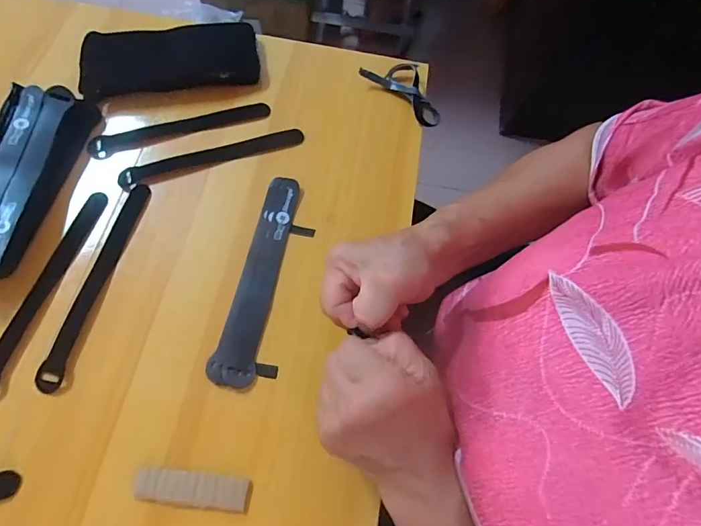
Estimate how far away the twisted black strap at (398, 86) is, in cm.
49.6
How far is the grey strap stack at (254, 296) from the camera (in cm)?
39.9
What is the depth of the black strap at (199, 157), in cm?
45.4
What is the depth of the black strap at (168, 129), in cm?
46.8
